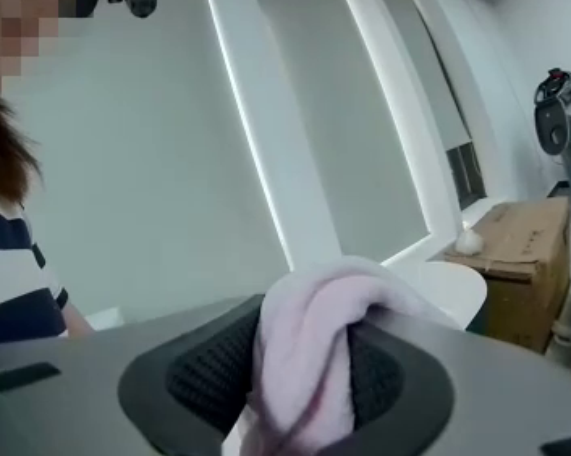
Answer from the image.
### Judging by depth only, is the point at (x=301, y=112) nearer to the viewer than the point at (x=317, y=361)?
no

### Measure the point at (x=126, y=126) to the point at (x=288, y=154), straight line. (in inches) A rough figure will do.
They're about 32 inches apart.

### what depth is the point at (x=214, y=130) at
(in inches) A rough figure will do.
Roughly 44 inches.

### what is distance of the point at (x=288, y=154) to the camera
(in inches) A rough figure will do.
Estimated at 42 inches.

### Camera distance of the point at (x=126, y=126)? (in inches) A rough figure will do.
Estimated at 39 inches.

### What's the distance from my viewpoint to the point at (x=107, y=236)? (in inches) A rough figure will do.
Roughly 40 inches from the viewpoint.

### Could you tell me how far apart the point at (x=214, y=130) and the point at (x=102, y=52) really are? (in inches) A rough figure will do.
It's about 31 inches.

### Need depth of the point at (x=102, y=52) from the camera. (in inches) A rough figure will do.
36 inches or so.

